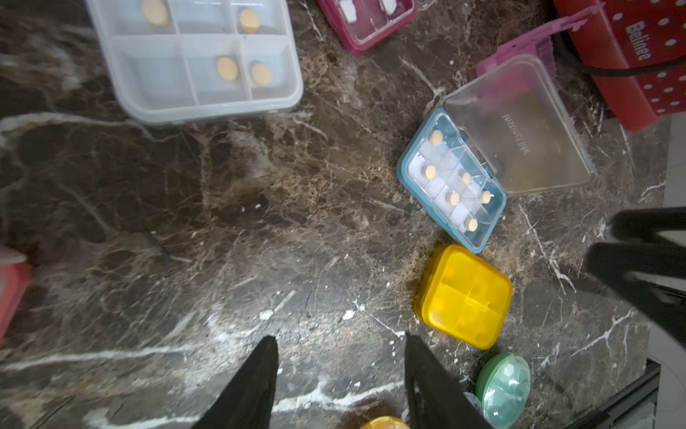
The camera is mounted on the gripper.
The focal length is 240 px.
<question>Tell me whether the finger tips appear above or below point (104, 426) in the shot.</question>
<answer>The finger tips appear above point (104, 426) in the shot.</answer>
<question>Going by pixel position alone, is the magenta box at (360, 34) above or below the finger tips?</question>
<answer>The magenta box at (360, 34) appears above the finger tips in the photo.</answer>
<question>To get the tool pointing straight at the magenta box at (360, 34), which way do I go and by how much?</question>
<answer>Relative to where the gripper currently aims, the magenta box at (360, 34) lies 0.015 m right and 0.118 m up.</answer>
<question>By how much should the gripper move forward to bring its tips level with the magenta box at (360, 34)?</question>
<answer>The magenta box at (360, 34) lies ahead of the gripper tips, along the gripper axis, by 0.142 m.</answer>
